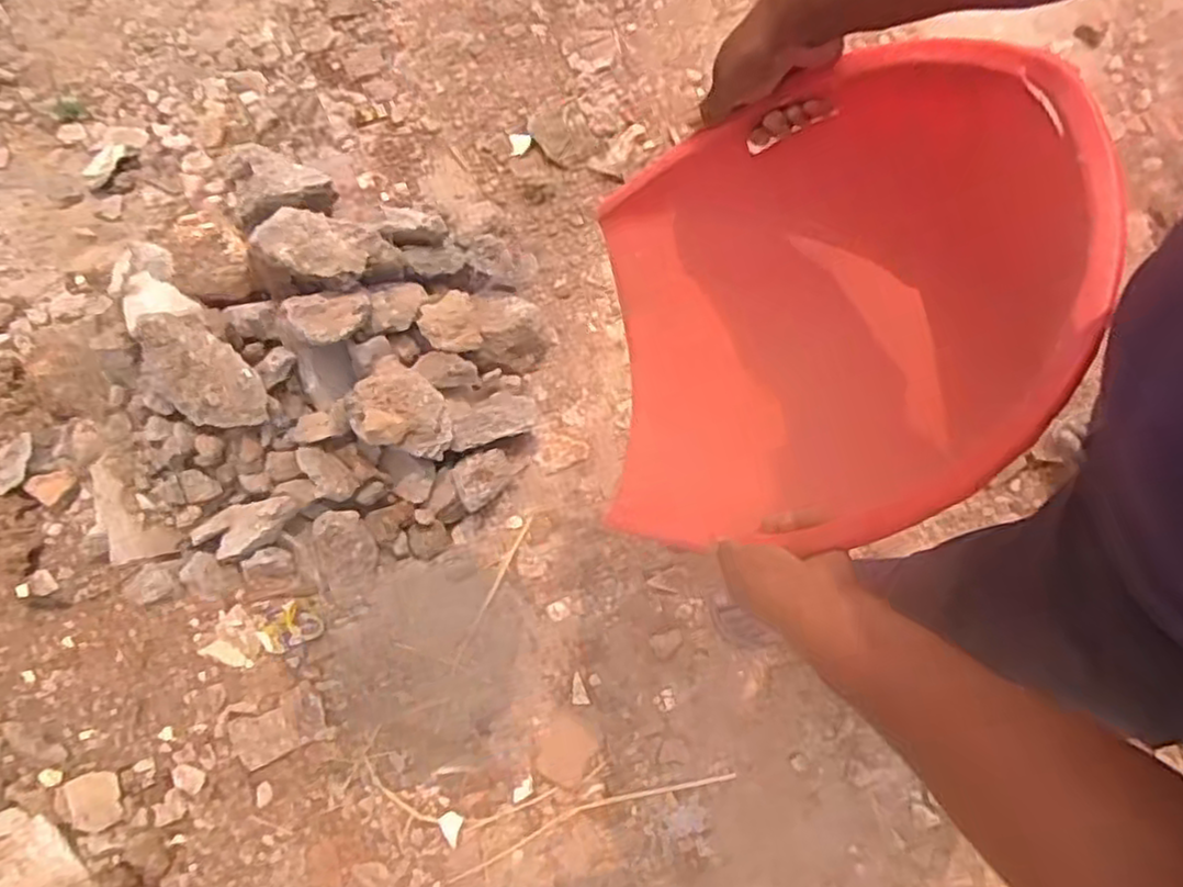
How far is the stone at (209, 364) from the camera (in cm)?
58.2
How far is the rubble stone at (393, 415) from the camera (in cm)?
61.1
